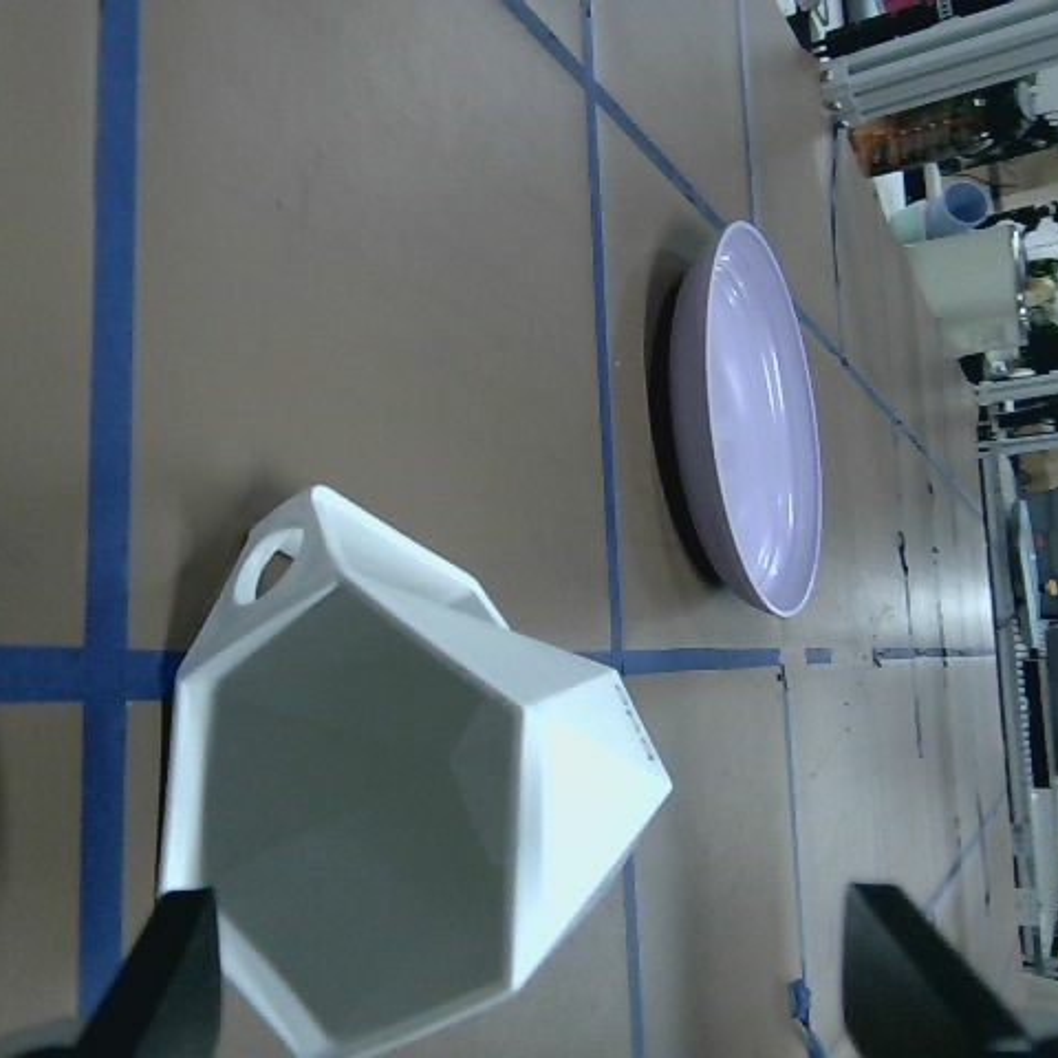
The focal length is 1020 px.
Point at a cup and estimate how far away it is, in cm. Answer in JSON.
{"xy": [406, 862], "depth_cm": 17.4}
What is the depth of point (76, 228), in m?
0.196
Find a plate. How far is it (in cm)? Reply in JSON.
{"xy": [759, 422], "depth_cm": 57.3}
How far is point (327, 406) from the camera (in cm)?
25.6
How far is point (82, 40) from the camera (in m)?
0.202
